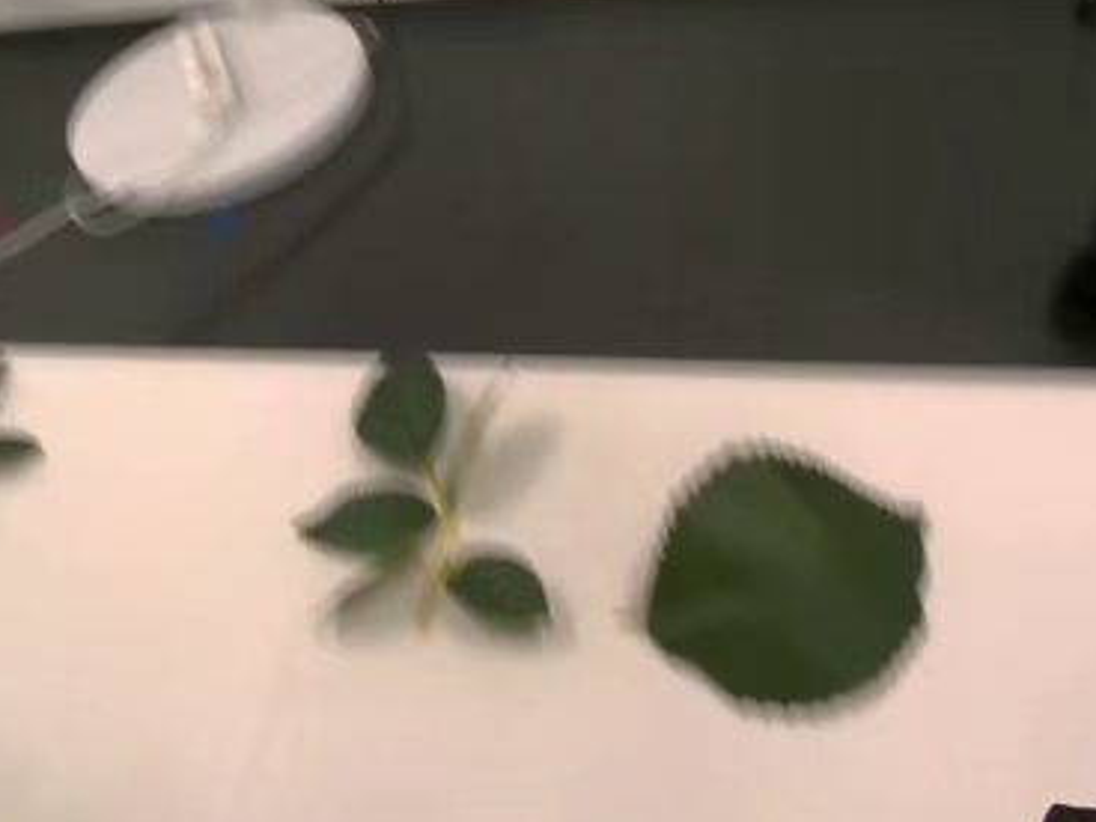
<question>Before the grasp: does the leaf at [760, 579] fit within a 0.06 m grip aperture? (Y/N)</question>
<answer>N.</answer>
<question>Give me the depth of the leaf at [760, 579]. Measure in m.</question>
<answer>0.392</answer>
